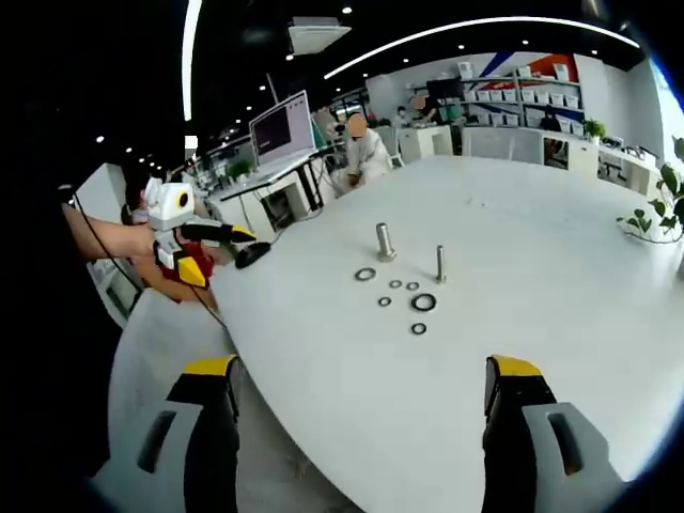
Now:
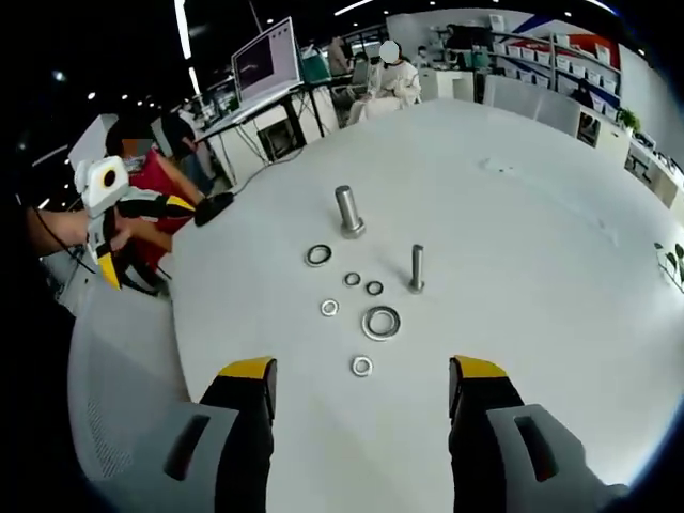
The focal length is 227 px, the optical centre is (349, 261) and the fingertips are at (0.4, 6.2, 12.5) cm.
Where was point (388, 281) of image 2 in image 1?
[421, 280]
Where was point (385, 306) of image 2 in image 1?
[423, 293]
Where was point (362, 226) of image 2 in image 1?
[394, 252]
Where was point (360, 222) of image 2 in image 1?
[392, 250]
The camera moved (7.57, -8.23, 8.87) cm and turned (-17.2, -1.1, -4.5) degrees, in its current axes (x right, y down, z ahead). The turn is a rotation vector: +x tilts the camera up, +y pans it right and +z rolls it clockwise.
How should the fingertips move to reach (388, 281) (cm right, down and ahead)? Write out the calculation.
In image 1: (421, 280)
Lens distortion: small
With the camera's turn undone = (421, 280) rotated by (17.2, 1.1, 4.5) degrees = (428, 217)
Parallax in y = 217 - 281 = -64 px
Pixels from centre = 217 - 261 = -44 px
Depth = (focal length * move down - pixels from centre * move ahead) / parallax = (227 * (-8.23) - (-44) * 8.87) / (-64) = (-1868.21 - (-390.28)) / (-64) = -1477.93 / (-64) = 23.1 cm
Right of the camera = (x - centre x) * depth / focal length = (388 - 349) * 23.1 / 227 = 4.0 cm
Down from the camera = (y - centre y) * depth / focal length = (281 - 261) * 23.1 / 227 = 2.0 cm
Offset = (right, down, depth) - fingertips = (4.0, 2.0, 23.1) - (0.4, 6.2, 12.5) = (3.6, -4.2, 10.6) cm
Between the fingers? no
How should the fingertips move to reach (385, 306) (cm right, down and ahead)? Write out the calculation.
In image 1: (423, 293)
Lens distortion: small
With the camera's turn undone = (423, 293) rotated by (17.2, 1.1, 4.5) degrees = (428, 230)
Parallax in y = 230 - 306 = -76 px
Pixels from centre = 230 - 261 = -31 px
Depth = (focal length * move down - pixels from centre * move ahead) / parallax = (227 * (-8.23) - (-31) * 8.87) / (-76) = (-1868.21 - (-274.97)) / (-76) = -1593.24 / (-76) = 21.0 cm
Right of the camera = (x - centre x) * depth / focal length = (385 - 349) * 21.0 / 227 = 3.3 cm
Down from the camera = (y - centre y) * depth / focal length = (306 - 261) * 21.0 / 227 = 4.2 cm
Offset = (right, down, depth) - fingertips = (3.3, 4.2, 21.0) - (0.4, 6.2, 12.5) = (2.9, -2.0, 8.5) cm
Between the fingers? no
